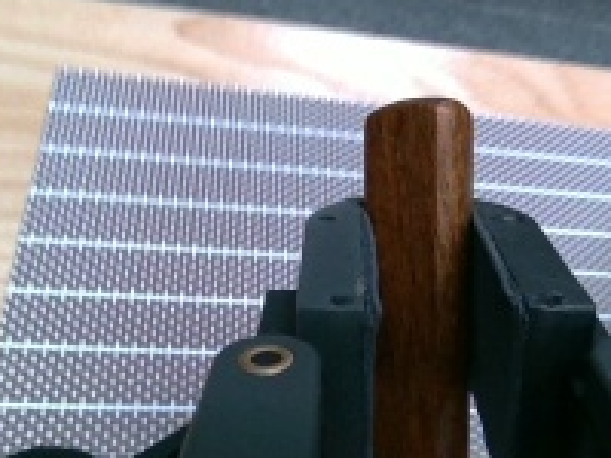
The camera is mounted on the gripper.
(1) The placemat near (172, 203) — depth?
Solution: 17.2 cm.
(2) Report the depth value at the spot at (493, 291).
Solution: 8.3 cm.
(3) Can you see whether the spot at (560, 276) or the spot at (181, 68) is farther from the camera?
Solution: The spot at (181, 68).
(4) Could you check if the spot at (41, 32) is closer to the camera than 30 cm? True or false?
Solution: True.
